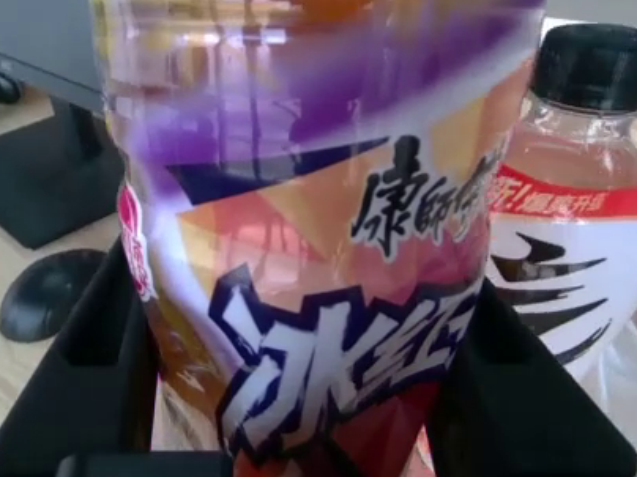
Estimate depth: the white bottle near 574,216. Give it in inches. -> 5.4 in
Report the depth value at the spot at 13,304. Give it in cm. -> 30.4 cm
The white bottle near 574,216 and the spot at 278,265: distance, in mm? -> 97 mm
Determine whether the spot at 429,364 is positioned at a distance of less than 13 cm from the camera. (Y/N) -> Y
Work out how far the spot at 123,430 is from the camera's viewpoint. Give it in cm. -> 7.0 cm
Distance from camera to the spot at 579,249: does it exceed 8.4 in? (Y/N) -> N
